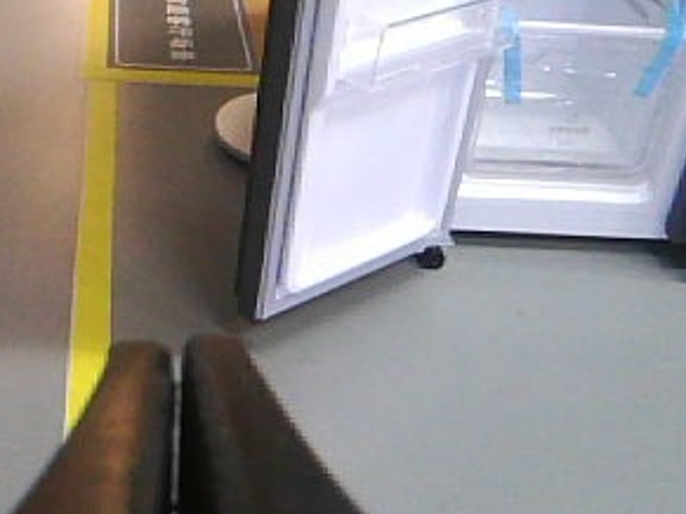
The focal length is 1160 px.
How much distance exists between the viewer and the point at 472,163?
1.870 m

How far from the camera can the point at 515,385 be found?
161.3cm

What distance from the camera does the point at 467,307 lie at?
1.745m

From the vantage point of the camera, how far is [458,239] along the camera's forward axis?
1890 millimetres

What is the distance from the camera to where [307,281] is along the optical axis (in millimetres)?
1560

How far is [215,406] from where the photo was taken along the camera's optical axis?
0.105m

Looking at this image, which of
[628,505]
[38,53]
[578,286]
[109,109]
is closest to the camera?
[628,505]

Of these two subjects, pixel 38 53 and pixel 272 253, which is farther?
pixel 38 53

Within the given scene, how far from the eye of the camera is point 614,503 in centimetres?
146.1

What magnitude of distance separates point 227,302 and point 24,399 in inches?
13.32

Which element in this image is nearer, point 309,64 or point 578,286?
point 309,64

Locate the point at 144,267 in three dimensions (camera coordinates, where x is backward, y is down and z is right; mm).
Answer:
(-1696, 18, -289)

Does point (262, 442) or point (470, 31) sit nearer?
point (262, 442)

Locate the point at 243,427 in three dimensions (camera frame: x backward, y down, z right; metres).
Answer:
(-0.099, 0.014, -0.008)

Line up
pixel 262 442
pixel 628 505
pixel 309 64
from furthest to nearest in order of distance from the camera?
pixel 628 505
pixel 309 64
pixel 262 442

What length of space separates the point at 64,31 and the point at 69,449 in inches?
92.68

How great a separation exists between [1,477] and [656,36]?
112.5 cm

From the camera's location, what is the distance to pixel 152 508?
89 mm

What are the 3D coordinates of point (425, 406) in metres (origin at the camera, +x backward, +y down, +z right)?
(-1.549, 0.189, 0.101)

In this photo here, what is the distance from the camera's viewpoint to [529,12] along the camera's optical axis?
203.9 centimetres

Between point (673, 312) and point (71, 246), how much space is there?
0.881m

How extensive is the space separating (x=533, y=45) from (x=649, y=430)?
567 mm

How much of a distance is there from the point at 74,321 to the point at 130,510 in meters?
1.525
